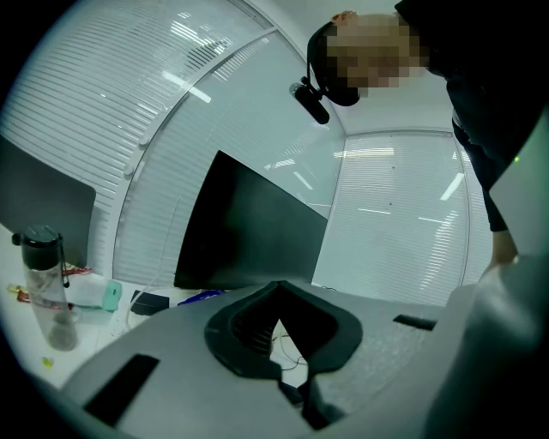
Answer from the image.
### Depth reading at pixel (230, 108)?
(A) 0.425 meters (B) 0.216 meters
(A) 0.425 meters

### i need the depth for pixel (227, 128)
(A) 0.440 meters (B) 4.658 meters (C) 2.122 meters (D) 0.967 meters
(A) 0.440 meters

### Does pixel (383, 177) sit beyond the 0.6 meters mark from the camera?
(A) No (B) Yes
(B) Yes

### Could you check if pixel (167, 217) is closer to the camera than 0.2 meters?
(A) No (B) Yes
(A) No

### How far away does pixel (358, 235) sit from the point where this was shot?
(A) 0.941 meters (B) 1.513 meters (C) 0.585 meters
(A) 0.941 meters

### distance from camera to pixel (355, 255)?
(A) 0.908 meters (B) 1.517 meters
(A) 0.908 meters

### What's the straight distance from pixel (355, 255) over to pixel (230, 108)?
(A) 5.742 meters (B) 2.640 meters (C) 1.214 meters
(C) 1.214 meters

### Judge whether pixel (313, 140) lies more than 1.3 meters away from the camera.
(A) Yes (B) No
(B) No

